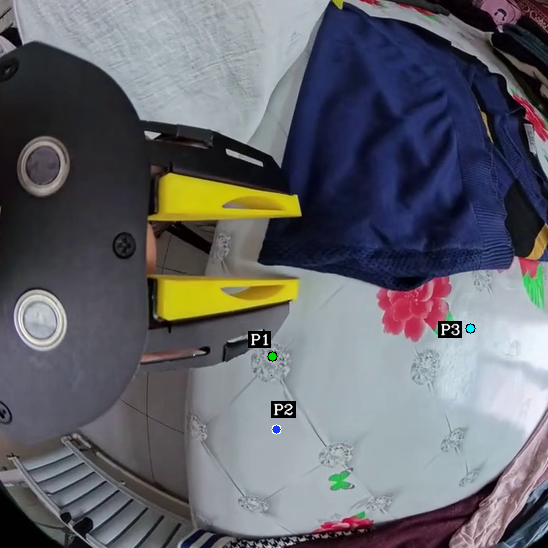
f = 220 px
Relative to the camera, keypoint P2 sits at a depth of eighteen centimetres.
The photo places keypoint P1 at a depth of nineteen centimetres.
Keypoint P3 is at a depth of seventeen centimetres.
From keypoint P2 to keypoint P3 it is twenty-two centimetres.
